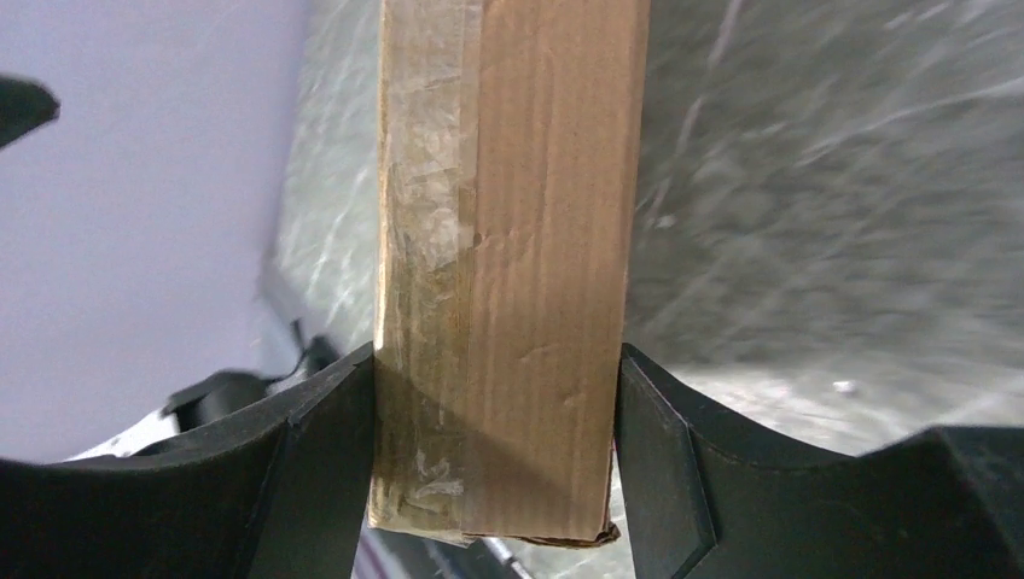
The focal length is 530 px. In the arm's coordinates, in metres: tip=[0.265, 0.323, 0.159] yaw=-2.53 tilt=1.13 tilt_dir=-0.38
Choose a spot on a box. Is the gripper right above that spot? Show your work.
Box: pixel (513, 75)
Spot straight below the gripper: (501, 352)
Gap right in the image ≈ 0.025 m
Gap up in the image ≈ 0.067 m
Image right, in the arm's axes = (cos(yaw), sin(yaw)) = (cos(-2.53), sin(-2.53)) = (-0.819, -0.574)
Image up, in the arm's axes = (-sin(yaw), cos(yaw)) = (0.574, -0.819)
Move = gap right × image right + gap up × image up = 0.025 × (-0.819, -0.574) + 0.067 × (0.574, -0.819) = (0.018, -0.069) m
New position = tip + move = (0.265, 0.323) + (0.018, -0.069) = (0.283, 0.254) m
Length of the move = √(0.018² + (-0.069)²) = 0.071 m
Lined up (within 0.02 m)? 0.071 ≥ 0.02, so no
